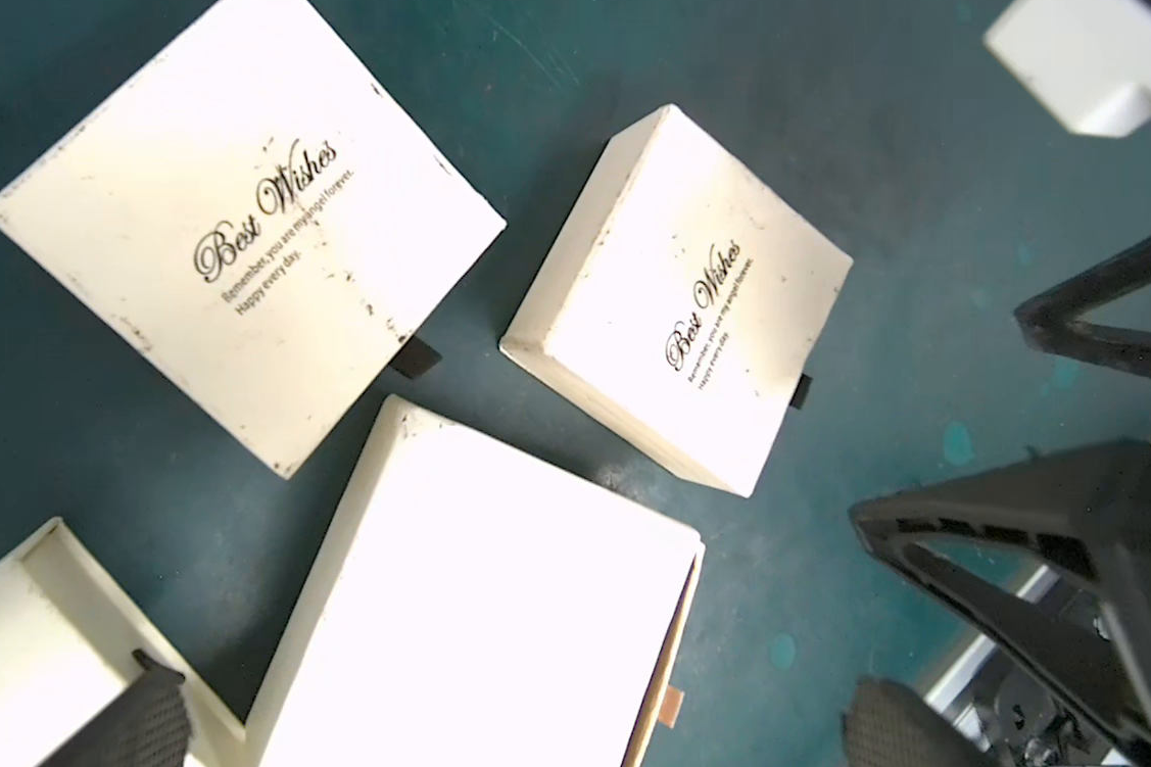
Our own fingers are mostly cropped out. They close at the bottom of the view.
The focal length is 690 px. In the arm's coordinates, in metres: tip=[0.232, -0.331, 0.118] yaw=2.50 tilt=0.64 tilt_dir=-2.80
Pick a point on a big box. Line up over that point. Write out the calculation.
Big box: at (481, 643)
Where the gripper would land: (412, 583)
Error right in the image ≈ 0.016 m
Error up in the image ≈ -0.014 m
Image right, in the arm's axes = (cos(yaw), sin(yaw)) = (cos(2.50), sin(2.50)) = (-0.801, 0.598)
Image up, in the arm's axes = (-sin(yaw), cos(yaw)) = (-0.598, -0.801)
Move = error right × image right + error up × image up = 0.016 × (-0.801, 0.598) + (-0.014) × (-0.598, -0.801) = (-0.004, 0.021) m
New position = tip + move = (0.232, -0.331) + (-0.004, 0.021) = (0.228, -0.310) m
Length of the move = √((-0.004)² + 0.021²) = 0.021 m
Lined up to begin with (within 0.02 m)? 0.021 ≥ 0.02, so no
